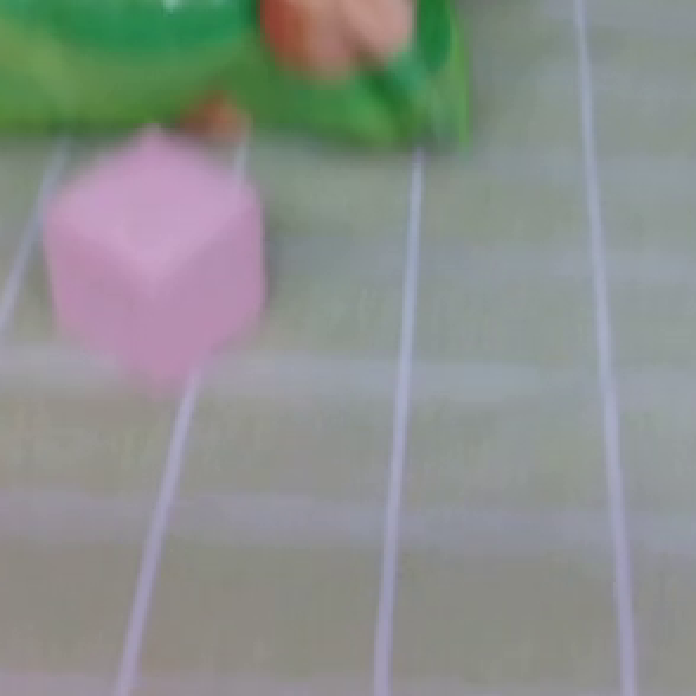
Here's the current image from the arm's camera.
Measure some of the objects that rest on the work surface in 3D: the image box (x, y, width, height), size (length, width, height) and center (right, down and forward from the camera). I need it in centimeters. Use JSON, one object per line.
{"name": "pink cube", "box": [43, 130, 222, 258], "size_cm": [3.8, 3.7, 3.6], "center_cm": [-4.3, -1.9, 33.8]}

